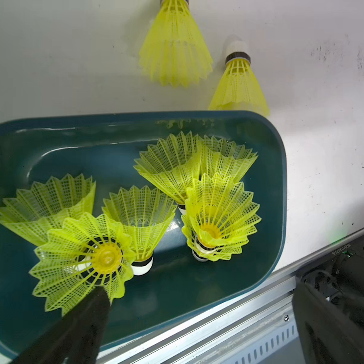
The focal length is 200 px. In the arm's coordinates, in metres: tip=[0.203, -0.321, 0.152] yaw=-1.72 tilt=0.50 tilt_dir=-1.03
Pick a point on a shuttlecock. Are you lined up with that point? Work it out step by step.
Shuttlecock: pixel (83, 258)
Where the gripper would land: (163, 224)
Error right in the picture ≈ -0.065 m
Error up in the picture ≈ -0.021 m
Picture right, in the arm's axes = (cos(yaw), sin(yaw)) = (cos(-1.72), sin(-1.72)) = (-0.149, -0.989)
Picture up, in the arm's axes = (-sin(yaw), cos(yaw)) = (0.989, -0.149)
Move = error right · picture right + error up · picture up = -0.065 · (-0.149, -0.989) + (-0.021) · (0.989, -0.149) = (-0.011, 0.067) m
Target = tip + move = (0.203, -0.321) + (-0.011, 0.067) = (0.192, -0.254) m
Distance to move = √((-0.011)² + 0.067²) = 0.068 m
Lined up (within 0.02 m)? 0.068 ≥ 0.02, so no
